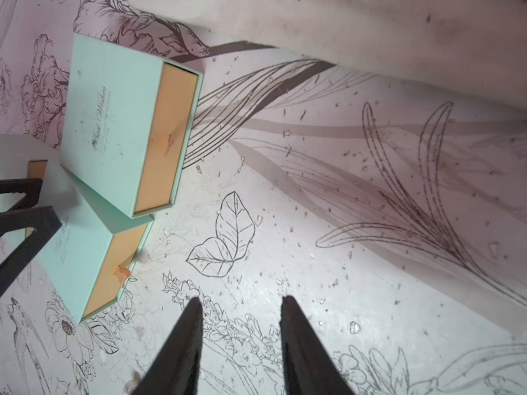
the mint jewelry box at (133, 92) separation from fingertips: 123 mm
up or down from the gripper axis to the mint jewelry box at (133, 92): up
